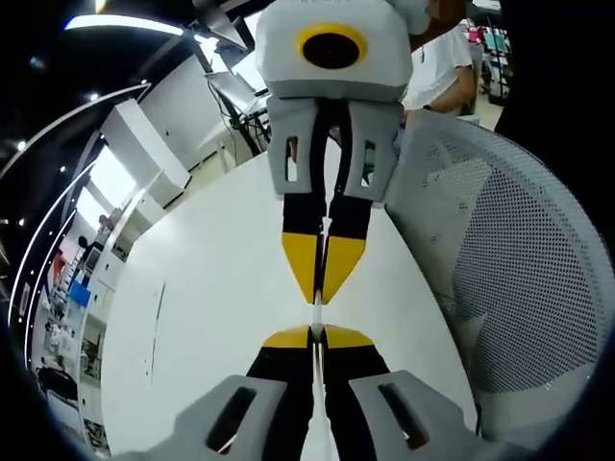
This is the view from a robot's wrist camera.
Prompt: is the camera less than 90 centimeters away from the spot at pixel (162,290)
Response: Yes.

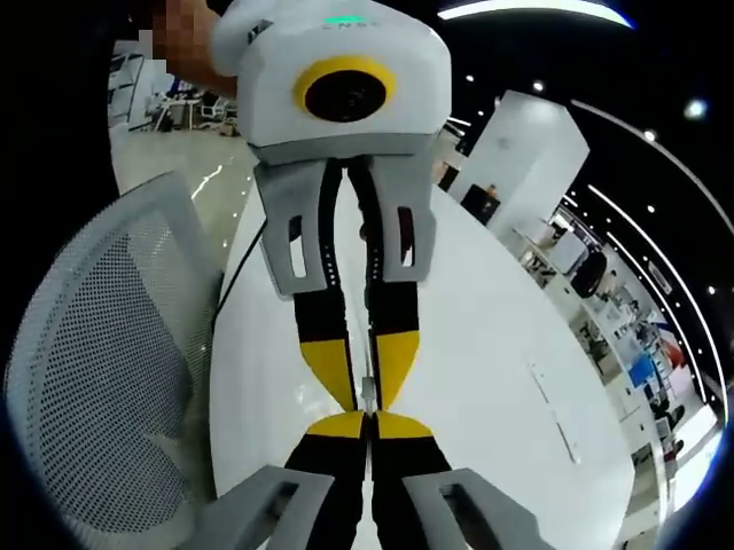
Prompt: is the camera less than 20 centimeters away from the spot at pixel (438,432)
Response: No.

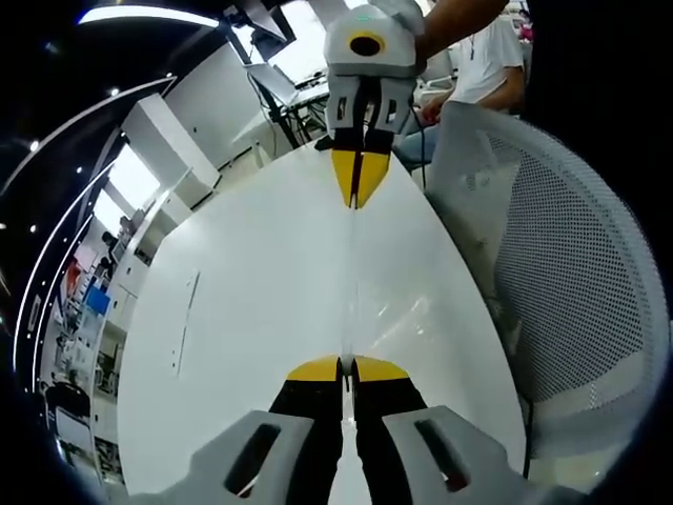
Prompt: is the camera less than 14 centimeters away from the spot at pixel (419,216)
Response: No.

